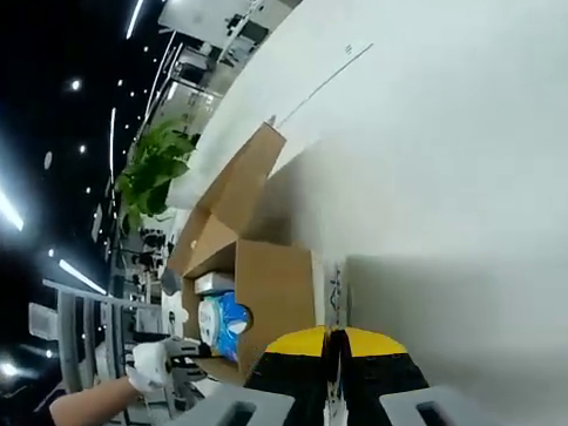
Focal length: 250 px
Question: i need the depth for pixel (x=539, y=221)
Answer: Approx. 9.1 centimetres.

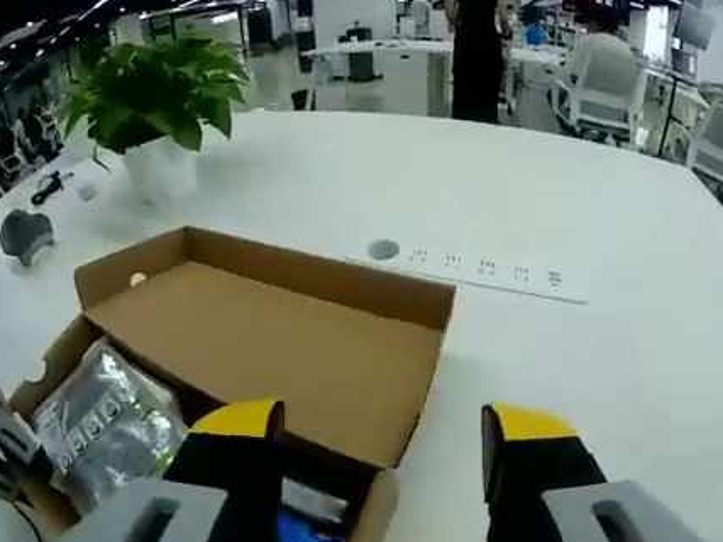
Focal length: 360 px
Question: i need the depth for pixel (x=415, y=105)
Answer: Approx. 275.0 centimetres.

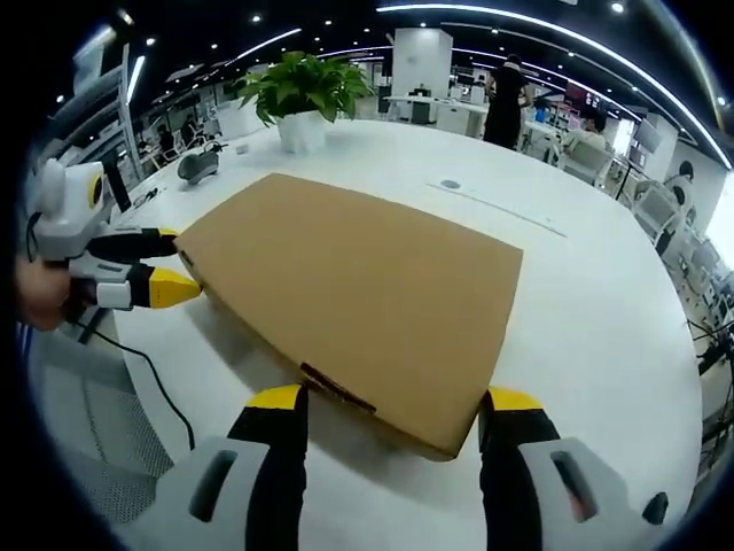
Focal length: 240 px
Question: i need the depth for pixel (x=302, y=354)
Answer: Approx. 10.1 centimetres.

